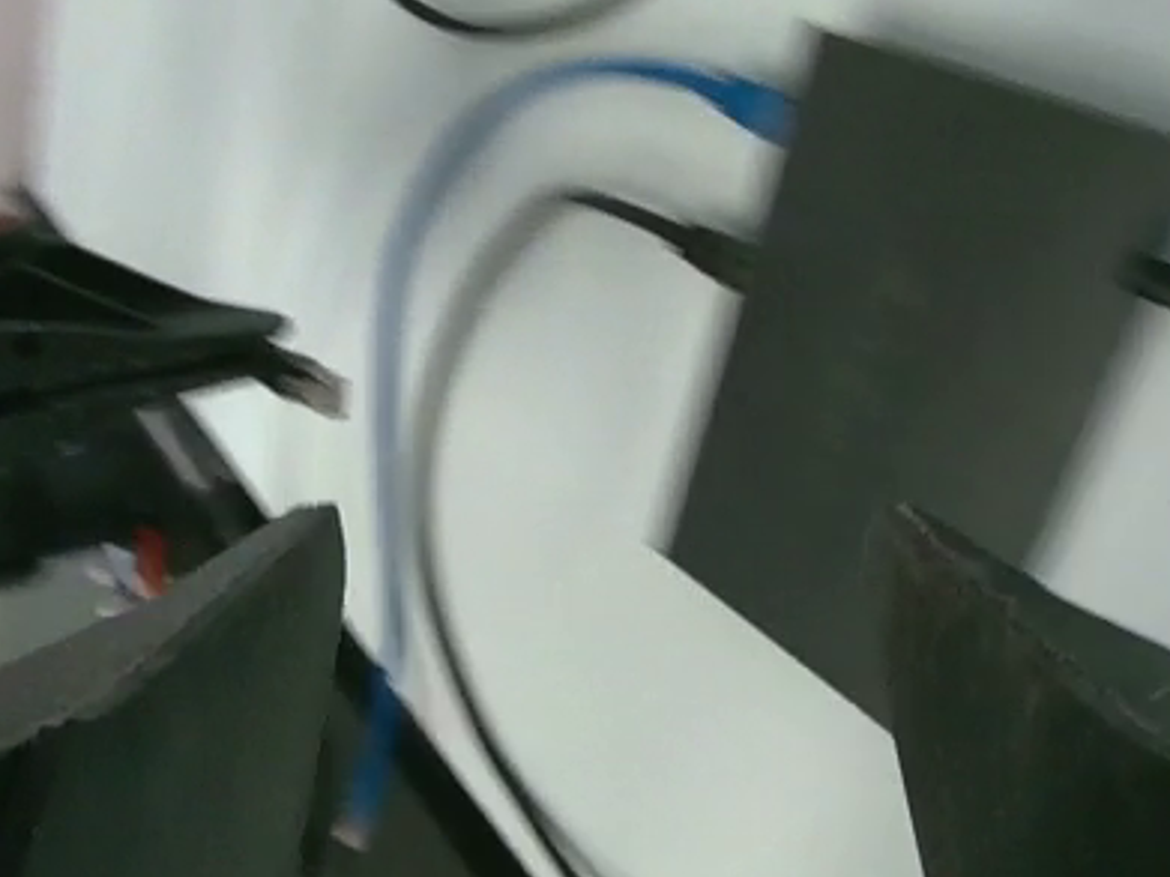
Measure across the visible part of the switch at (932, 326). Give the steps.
True span ≈ 15.8 cm
Edges: (817, 674), (1012, 89)
Apparent span = √((1012 − 817)² + (674 − 89)²) = 617 px
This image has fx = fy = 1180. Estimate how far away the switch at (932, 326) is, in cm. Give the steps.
Depth = focal length × true span ÷ apparent span = 1180 × 15.8 ÷ 617 = 30.2 cm
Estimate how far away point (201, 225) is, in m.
0.61
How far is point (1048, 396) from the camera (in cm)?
26.4
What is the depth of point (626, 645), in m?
0.40
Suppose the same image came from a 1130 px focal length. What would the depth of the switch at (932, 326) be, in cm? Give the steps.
Depth = focal length × true span ÷ apparent span = 1130 × 15.8 ÷ 617 = 28.9 cm
